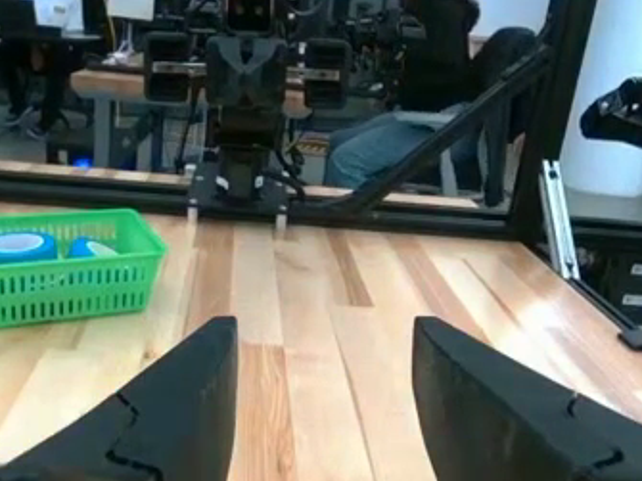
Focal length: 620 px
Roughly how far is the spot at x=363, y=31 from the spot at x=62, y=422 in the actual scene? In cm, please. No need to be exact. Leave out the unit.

206

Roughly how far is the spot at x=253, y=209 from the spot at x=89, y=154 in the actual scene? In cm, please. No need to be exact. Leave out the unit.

202

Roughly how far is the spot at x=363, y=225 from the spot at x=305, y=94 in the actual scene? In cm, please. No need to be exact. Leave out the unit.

24

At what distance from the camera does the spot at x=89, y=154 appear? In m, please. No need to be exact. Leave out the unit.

2.53

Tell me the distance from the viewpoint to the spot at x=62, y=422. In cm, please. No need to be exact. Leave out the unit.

36

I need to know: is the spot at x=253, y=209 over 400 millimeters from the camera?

yep

